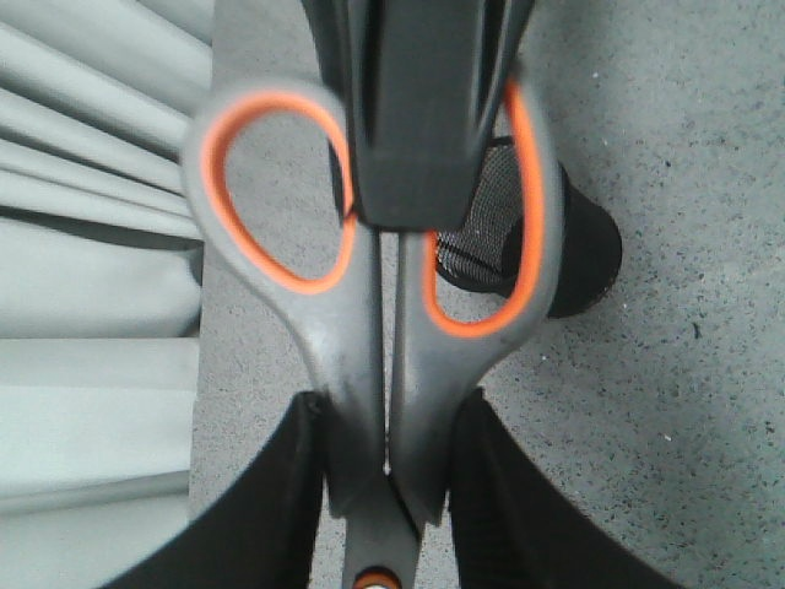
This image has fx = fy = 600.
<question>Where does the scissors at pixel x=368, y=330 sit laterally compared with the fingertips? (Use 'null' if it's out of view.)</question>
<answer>left: 0.4 centimetres</answer>
